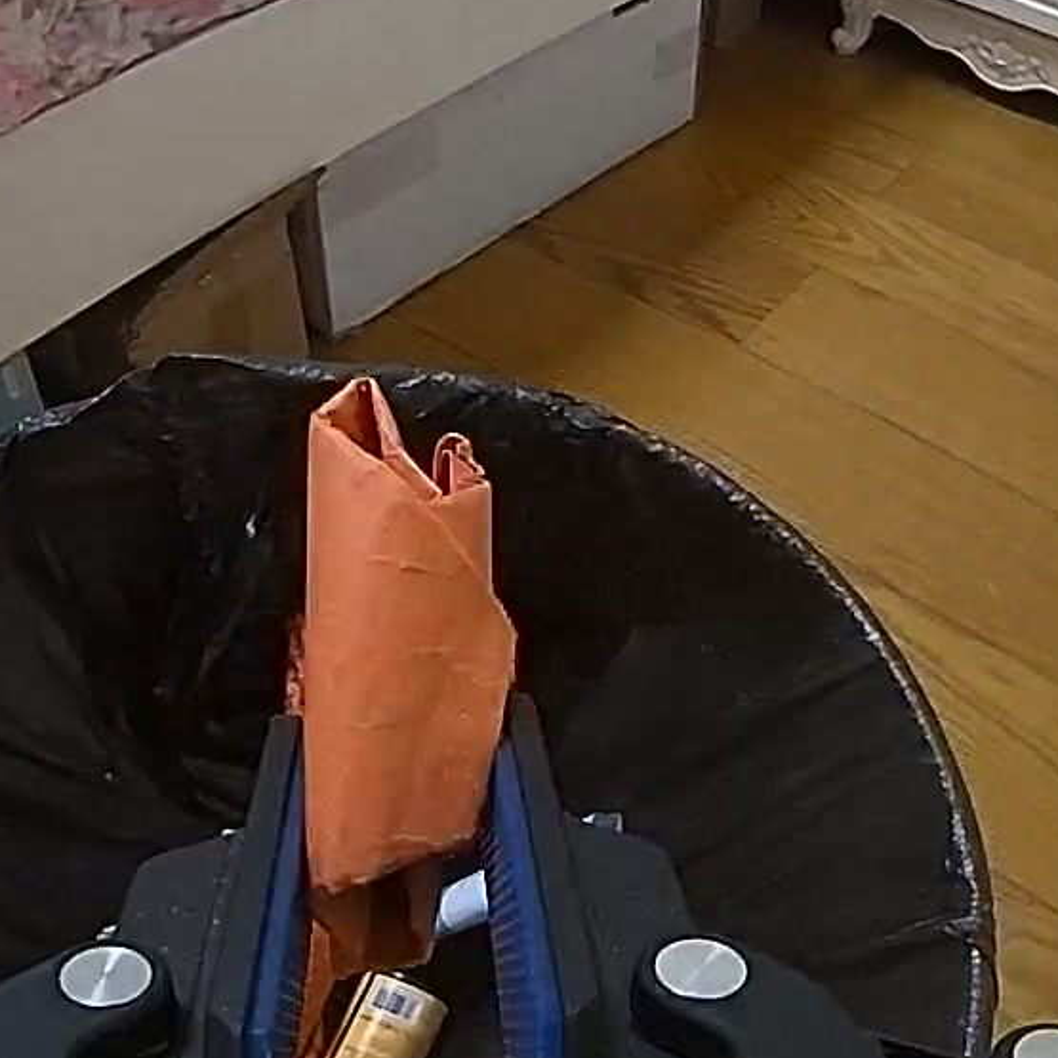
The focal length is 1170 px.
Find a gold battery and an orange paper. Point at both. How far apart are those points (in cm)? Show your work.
Gold battery: pixel (397, 1017), depth ≈ 25.3 cm
Orange paper: pixel (406, 647), depth ≈ 11.1 cm
Offset across the image ≈ 11.2 cm
Depth offset = 25.3 − 11.1 = 14.2 cm
Straight-line distance = √(offset across the image² + depth offset²) = √(11.2² + 14.2²) = 18.1 cm
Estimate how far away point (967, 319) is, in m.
1.164
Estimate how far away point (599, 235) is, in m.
1.296
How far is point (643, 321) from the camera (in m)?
1.185
